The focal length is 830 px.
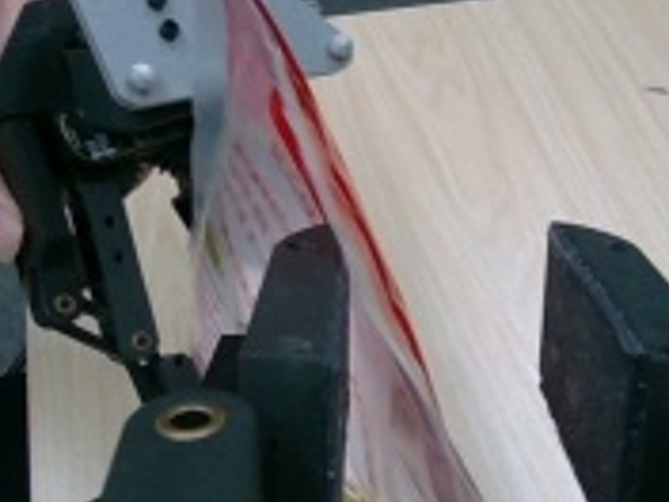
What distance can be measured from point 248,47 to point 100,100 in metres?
0.088

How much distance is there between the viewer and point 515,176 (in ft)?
1.509

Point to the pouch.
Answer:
[286,184]

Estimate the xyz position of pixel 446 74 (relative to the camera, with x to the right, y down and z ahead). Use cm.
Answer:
(7.0, -11.0, 51.1)

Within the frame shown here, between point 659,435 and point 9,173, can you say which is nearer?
point 659,435

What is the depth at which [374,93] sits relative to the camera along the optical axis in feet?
1.640

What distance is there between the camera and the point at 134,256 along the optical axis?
8.95 inches

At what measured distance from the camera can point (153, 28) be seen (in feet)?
0.606

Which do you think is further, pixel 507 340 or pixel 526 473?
pixel 507 340

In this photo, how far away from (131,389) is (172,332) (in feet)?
0.110

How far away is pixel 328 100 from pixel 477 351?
187 mm

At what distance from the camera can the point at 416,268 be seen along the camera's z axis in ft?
1.379

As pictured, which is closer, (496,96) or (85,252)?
(85,252)

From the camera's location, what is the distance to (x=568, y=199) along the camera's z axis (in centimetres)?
45.1

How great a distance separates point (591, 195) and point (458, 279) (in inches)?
3.88

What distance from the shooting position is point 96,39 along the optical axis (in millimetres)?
180

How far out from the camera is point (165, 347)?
1.289ft

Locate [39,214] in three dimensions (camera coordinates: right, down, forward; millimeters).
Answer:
(-76, -9, 217)
